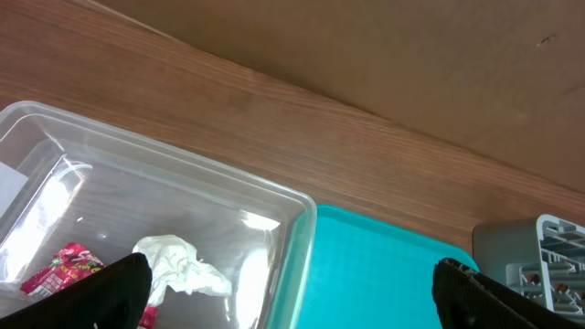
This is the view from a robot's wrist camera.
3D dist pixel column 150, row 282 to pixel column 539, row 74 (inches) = 19.0
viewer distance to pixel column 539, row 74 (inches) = 14.8
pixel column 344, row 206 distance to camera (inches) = 17.7
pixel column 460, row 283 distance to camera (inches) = 3.2
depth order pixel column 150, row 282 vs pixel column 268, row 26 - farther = pixel column 268, row 26
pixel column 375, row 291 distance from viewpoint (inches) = 16.1
